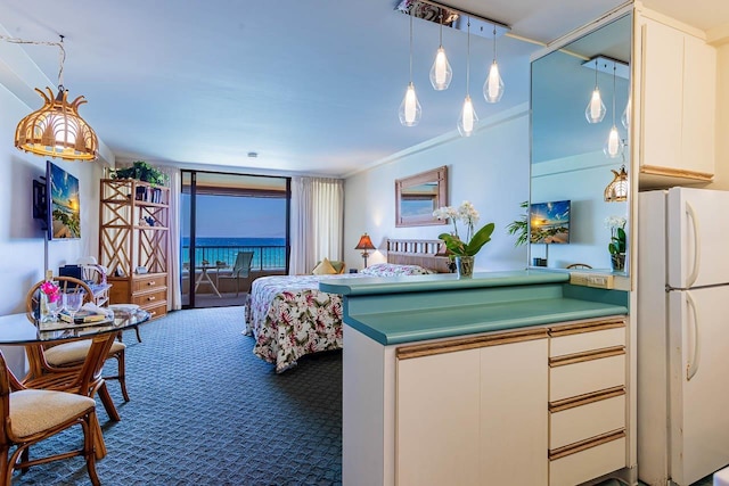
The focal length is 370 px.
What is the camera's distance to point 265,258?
8.88 m

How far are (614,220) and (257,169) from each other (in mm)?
5908

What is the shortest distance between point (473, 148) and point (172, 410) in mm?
3778

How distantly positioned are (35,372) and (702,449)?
3.80 metres

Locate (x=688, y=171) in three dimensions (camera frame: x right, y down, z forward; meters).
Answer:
(1.90, -0.42, 2.20)

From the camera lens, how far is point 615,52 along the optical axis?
6.98 feet

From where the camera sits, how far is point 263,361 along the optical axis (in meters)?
3.80

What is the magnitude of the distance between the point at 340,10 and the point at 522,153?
228cm

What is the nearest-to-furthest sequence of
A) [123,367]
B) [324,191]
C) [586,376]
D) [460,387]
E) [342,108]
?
1. [460,387]
2. [586,376]
3. [123,367]
4. [342,108]
5. [324,191]

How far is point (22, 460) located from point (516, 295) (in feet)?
9.47

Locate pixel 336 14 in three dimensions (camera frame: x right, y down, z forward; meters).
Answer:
(-0.16, -1.29, 2.11)

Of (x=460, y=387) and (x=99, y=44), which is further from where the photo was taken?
(x=99, y=44)

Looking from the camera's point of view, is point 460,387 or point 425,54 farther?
point 425,54

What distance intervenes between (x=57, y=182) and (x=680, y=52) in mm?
4995

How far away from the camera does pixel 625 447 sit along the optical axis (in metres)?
2.00

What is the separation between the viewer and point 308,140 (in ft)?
16.0

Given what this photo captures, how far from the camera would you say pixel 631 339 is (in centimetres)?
203

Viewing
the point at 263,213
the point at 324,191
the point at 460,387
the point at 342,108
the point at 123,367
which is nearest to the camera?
the point at 460,387

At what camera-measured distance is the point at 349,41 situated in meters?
2.41

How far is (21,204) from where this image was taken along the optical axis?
3.08 m

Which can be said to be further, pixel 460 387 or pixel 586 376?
pixel 586 376

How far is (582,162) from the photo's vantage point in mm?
2377

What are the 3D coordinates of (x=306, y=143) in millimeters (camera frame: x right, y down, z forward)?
(-774, -1334, 5039)
